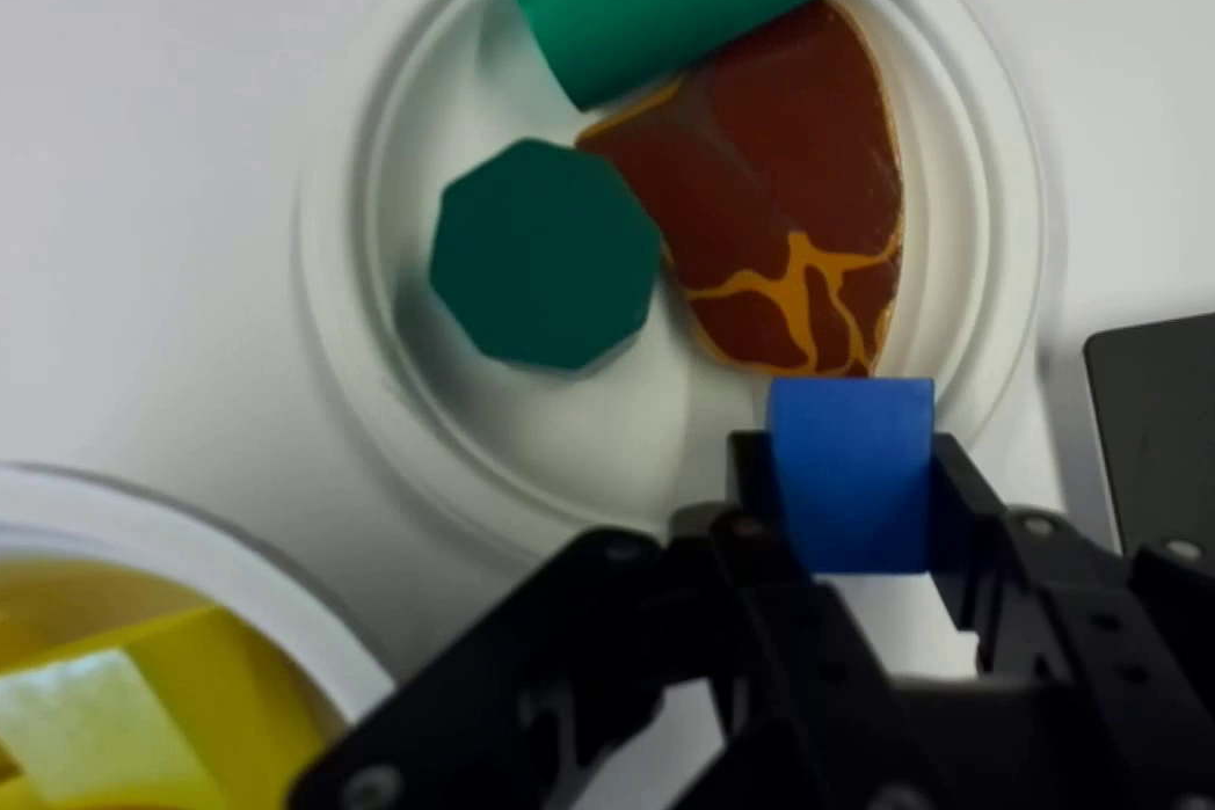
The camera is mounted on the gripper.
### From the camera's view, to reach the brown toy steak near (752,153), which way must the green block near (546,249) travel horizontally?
Right.

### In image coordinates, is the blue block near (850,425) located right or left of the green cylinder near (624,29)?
Right.

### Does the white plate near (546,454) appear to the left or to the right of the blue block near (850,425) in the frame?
Left.

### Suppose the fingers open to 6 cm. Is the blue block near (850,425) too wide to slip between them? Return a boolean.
False

